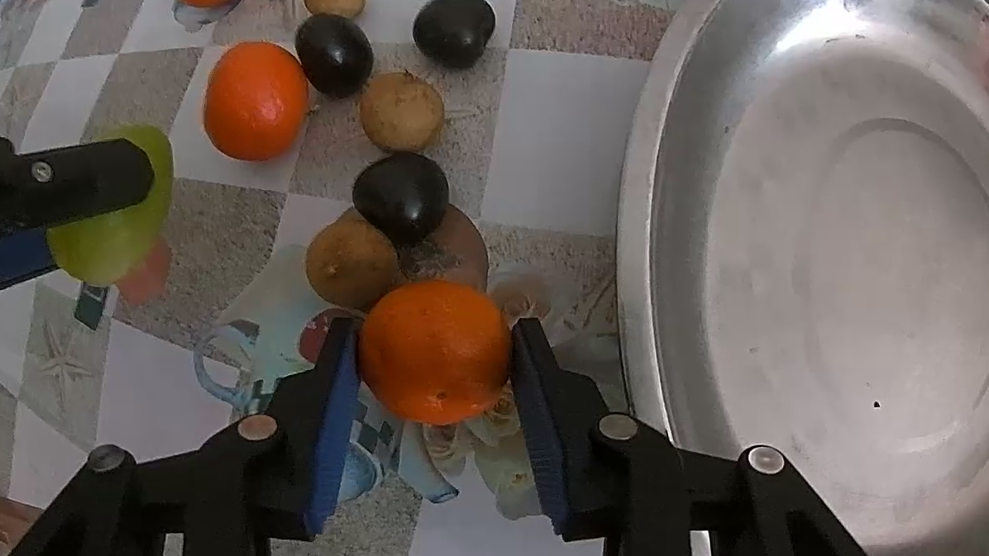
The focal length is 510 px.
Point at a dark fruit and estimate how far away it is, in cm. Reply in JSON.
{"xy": [333, 50], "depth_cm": 15.7}
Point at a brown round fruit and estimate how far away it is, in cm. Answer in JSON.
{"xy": [402, 114], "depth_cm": 14.4}
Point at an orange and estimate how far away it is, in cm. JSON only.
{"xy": [434, 341], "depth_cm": 10.6}
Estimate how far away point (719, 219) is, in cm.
13.0
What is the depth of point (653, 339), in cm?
9.8
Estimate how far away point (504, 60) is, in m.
0.17
